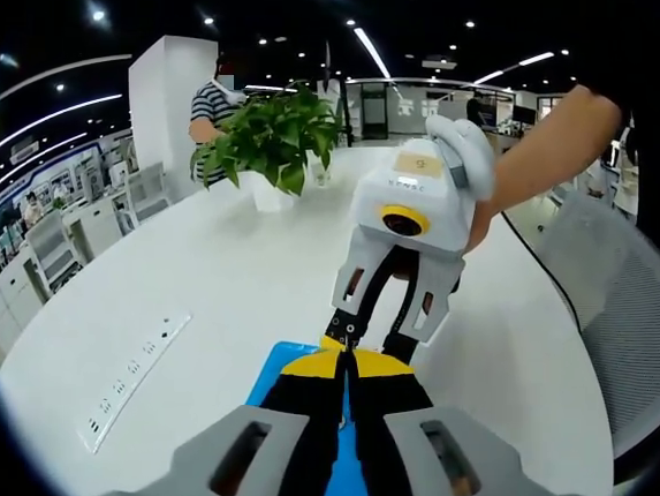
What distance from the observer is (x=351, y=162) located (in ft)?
3.882

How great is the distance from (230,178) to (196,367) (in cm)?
45.8

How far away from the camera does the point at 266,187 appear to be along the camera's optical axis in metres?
0.604

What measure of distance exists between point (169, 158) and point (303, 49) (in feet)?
10.398

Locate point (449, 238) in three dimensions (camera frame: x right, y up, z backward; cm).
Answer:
(6.7, 0.5, -12.6)

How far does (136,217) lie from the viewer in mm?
1662

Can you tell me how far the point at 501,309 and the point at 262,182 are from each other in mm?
584

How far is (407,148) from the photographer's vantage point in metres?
0.123

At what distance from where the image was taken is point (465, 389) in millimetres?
189

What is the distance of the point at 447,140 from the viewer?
4.56 inches

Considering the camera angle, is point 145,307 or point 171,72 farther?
point 171,72

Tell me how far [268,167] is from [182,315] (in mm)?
349

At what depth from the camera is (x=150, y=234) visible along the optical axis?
63.2 cm

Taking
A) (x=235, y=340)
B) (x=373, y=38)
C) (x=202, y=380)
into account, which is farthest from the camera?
(x=373, y=38)

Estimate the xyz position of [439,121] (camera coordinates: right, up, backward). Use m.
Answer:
(0.064, 0.074, -0.119)

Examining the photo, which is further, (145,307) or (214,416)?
(145,307)

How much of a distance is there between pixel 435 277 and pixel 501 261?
1.029ft

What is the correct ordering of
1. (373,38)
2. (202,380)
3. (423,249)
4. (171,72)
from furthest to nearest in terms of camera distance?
(373,38) > (171,72) > (202,380) > (423,249)

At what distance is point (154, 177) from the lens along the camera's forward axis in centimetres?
186.0

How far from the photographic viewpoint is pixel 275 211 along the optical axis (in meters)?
0.652

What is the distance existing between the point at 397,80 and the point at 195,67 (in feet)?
14.778

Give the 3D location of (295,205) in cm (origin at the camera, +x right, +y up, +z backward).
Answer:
(-9.9, 11.9, -68.3)

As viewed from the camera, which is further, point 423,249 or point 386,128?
point 386,128
